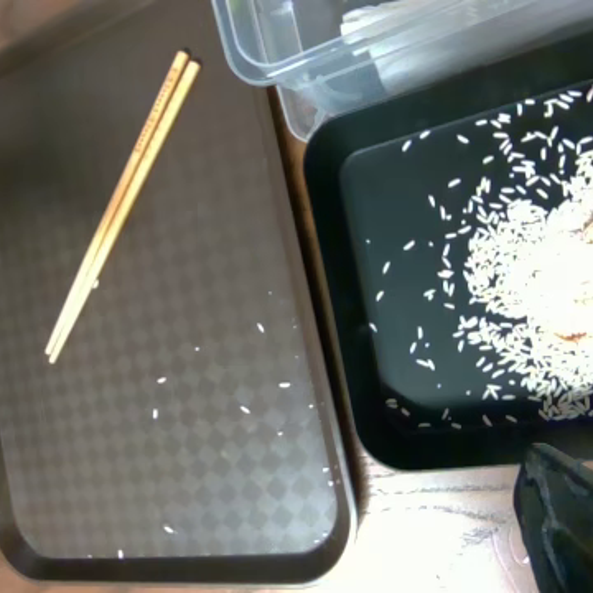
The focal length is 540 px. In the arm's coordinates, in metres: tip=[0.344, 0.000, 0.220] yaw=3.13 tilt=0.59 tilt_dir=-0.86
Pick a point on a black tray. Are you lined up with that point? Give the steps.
Black tray: pixel (369, 190)
Where the gripper would land: (410, 358)
Gap right in the image ≈ -0.023 m
Gap up in the image ≈ 0.098 m
Image right, in the arm's axes = (cos(yaw), sin(yaw)) = (cos(3.13), sin(3.13)) = (-1.000, 0.012)
Image up, in the arm's axes = (-sin(yaw), cos(yaw)) = (-0.012, -1.000)
Move = gap right · image right + gap up · image up = -0.023 · (-1.000, 0.012) + 0.098 · (-0.012, -1.000) = (0.022, -0.098) m
Goal = tip + move = (0.344, 0.000) + (0.022, -0.098) = (0.366, -0.098) m
Length of the move = √(0.022² + (-0.098)²) = 0.100 m
Lined up (within 0.02 m)? 0.100 ≥ 0.02, so no
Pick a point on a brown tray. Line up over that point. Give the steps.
Brown tray: pixel (205, 488)
Where the gripper would land: (410, 358)
Gap right in the image ≈ -0.132 m
Gap up in the image ≈ -0.095 m
Image right, in the arm's axes = (cos(yaw), sin(yaw)) = (cos(3.13), sin(3.13)) = (-1.000, 0.012)
Image up, in the arm's axes = (-sin(yaw), cos(yaw)) = (-0.012, -1.000)
Move = gap right · image right + gap up · image up = -0.132 · (-1.000, 0.012) + (-0.095) · (-0.012, -1.000) = (0.133, 0.093) m
Goal = tip + move = (0.344, 0.000) + (0.133, 0.093) = (0.477, 0.093) m
Length of the move = √(0.133² + 0.093²) = 0.162 m
Lined up already (within 0.02 m)? 0.162 ≥ 0.02, so no
